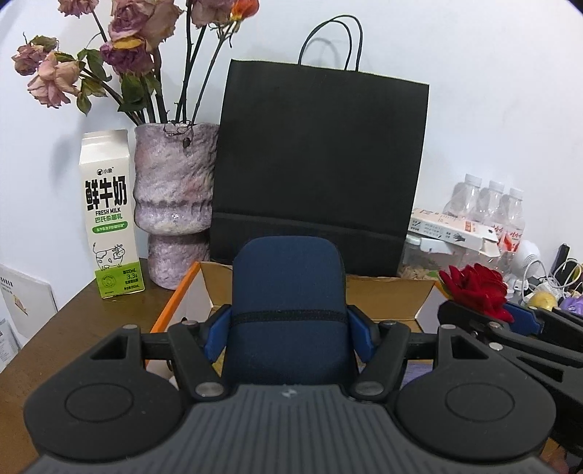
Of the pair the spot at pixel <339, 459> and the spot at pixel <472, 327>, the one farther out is the spot at pixel <472, 327>.
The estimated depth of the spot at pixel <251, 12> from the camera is 0.17 m.
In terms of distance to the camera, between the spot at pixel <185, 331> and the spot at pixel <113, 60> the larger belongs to the spot at pixel <113, 60>.
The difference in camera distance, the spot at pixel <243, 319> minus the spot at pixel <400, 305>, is -0.22 m.
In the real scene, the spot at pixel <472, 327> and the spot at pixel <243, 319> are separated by 0.13 m, point to point.
